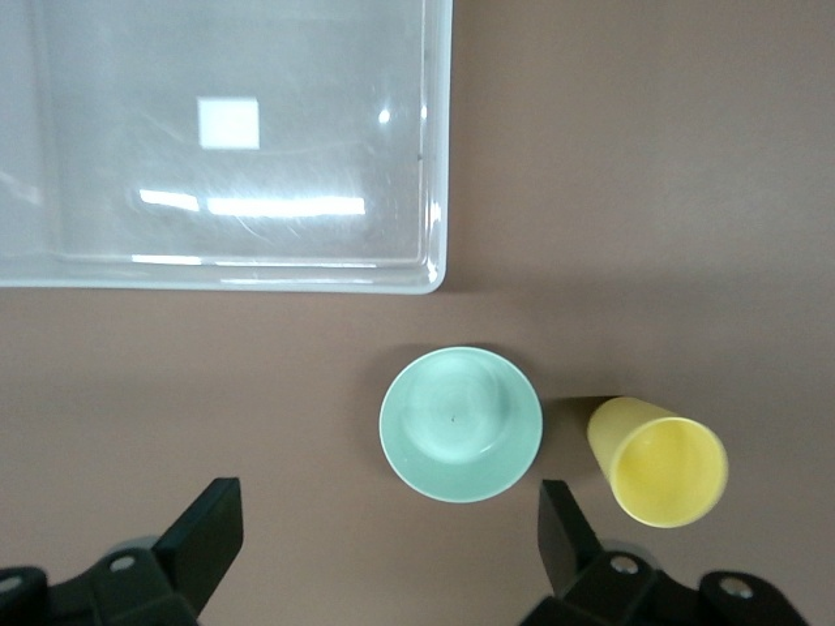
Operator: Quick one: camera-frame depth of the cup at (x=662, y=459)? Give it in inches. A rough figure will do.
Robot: 15 inches.
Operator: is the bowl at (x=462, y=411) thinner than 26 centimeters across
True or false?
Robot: True.
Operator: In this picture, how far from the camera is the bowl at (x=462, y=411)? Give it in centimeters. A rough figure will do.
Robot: 41 centimeters.
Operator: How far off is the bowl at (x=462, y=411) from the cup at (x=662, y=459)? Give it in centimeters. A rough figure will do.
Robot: 16 centimeters.
